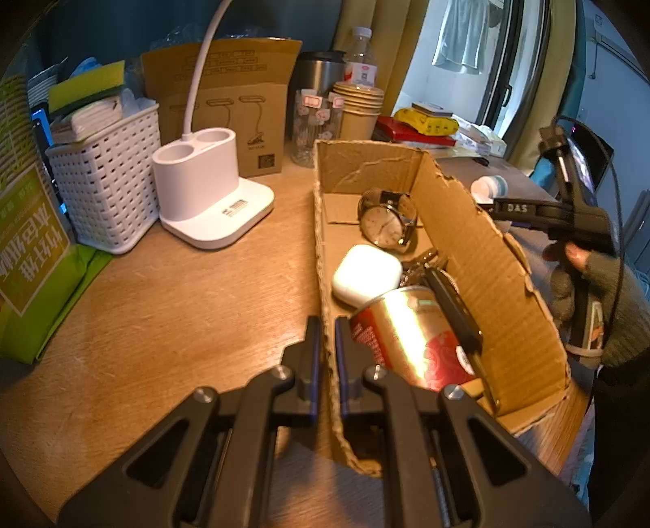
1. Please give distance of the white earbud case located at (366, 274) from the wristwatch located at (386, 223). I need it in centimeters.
6.1
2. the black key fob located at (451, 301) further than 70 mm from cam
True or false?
True
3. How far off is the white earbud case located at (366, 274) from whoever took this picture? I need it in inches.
6.6
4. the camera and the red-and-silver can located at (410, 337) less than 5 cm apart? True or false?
False
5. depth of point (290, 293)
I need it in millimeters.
181
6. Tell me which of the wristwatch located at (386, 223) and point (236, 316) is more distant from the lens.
wristwatch located at (386, 223)
